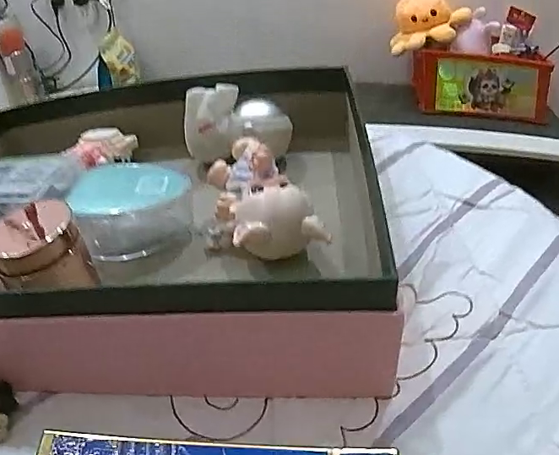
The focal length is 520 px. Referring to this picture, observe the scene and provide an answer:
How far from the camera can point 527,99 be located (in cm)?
111.5

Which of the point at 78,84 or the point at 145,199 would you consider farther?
the point at 78,84

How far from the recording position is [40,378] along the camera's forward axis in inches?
7.96

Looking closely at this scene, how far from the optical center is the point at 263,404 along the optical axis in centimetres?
19.6

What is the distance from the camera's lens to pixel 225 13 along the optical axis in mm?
1298

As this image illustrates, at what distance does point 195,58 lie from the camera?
137.6cm

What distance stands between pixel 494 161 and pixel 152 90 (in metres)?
0.900

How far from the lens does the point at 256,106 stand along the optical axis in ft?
1.085

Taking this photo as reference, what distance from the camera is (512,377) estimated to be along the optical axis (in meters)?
0.196

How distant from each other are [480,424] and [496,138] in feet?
3.341

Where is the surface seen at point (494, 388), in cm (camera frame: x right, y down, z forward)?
(8.9, 6.1, 19.2)

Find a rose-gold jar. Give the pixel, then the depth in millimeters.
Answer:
(39,253), 208 millimeters

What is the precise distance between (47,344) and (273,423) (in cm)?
9.5

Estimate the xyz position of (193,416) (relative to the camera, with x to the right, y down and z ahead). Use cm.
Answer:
(-3.3, 7.4, 19.4)

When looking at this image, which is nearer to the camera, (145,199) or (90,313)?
(90,313)

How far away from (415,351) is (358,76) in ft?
4.098

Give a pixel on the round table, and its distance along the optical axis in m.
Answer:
(558, 439), 0.169 m

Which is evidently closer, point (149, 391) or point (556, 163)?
point (149, 391)

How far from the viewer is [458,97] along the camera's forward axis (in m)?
1.150
